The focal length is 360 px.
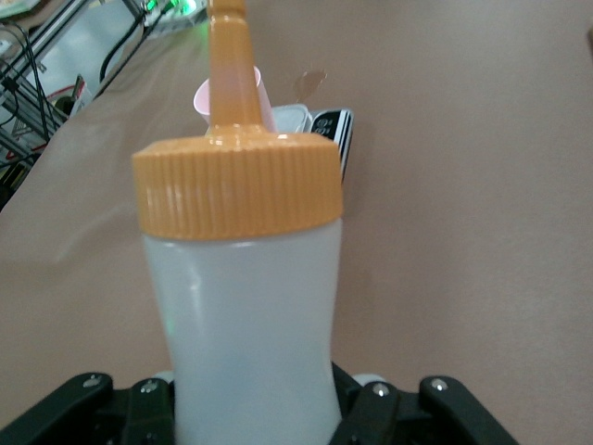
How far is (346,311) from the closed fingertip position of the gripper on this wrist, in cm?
17.3

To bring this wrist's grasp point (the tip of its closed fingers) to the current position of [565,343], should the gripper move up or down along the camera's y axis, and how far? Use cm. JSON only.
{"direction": "down", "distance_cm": 2.7}

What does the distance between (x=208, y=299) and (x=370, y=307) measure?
26.3cm

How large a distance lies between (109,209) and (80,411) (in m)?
0.494

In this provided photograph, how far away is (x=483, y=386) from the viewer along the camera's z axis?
10.32 inches

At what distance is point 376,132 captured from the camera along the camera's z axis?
0.432 meters

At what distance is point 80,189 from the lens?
1.917ft

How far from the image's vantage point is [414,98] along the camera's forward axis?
0.442m

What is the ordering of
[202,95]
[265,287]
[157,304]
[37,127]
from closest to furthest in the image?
[265,287], [202,95], [157,304], [37,127]

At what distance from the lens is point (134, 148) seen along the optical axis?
23.42 inches

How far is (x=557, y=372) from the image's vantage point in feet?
0.826

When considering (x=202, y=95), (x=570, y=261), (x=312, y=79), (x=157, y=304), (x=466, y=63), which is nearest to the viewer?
(x=570, y=261)

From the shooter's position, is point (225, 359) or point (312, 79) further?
point (312, 79)

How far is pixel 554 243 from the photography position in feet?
0.977

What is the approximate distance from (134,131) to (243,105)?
0.624 metres

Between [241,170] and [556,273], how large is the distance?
12.23 inches

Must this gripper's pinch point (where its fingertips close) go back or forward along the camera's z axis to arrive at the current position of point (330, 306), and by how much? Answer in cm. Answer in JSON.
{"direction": "forward", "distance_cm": 15.6}

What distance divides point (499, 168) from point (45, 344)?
0.549 m

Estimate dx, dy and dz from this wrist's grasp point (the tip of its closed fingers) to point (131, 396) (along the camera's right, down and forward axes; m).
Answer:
(-0.038, -0.009, -0.059)

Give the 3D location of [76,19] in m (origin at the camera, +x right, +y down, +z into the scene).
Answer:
(-0.862, -0.791, 1.376)

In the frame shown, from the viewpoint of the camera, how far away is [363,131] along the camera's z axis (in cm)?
44.0

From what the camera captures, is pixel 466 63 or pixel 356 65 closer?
pixel 466 63

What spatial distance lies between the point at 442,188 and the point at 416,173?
0.108ft

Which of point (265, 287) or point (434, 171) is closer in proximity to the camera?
point (265, 287)

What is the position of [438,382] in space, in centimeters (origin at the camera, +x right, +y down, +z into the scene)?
(4.1, 4.6, 10.4)

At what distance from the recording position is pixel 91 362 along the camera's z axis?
393mm

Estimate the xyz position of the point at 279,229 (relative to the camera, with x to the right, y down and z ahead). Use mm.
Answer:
(-4, 1, 75)
